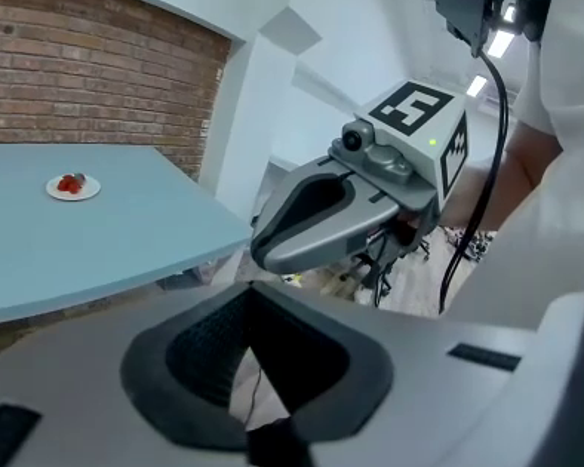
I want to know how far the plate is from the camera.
around 1.5 ft
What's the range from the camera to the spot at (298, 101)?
around 4.9 ft
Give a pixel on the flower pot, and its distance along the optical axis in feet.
not visible
